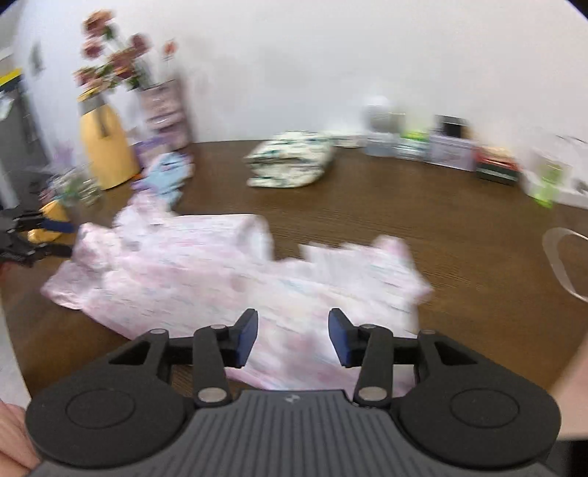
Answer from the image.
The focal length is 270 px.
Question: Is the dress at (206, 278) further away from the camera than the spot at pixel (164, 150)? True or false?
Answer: False

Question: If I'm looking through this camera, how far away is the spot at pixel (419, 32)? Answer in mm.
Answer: 397

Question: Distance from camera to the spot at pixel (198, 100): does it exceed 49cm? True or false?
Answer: True

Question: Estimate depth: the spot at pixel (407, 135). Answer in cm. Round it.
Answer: 53

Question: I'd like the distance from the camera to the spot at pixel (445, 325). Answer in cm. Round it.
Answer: 24

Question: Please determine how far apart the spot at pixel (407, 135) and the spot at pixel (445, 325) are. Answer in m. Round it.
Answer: 0.45

